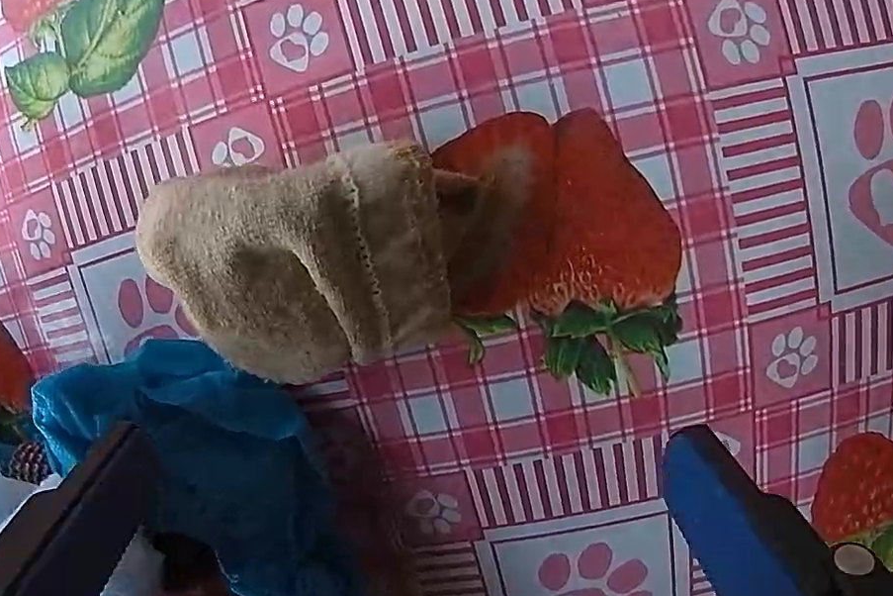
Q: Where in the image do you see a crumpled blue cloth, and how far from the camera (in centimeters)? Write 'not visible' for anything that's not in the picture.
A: (223,447), 16 centimeters
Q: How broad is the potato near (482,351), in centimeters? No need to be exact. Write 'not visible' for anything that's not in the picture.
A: not visible
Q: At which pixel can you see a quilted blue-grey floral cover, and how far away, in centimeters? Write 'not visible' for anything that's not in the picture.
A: not visible
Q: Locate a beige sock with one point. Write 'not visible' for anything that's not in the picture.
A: (303,259)
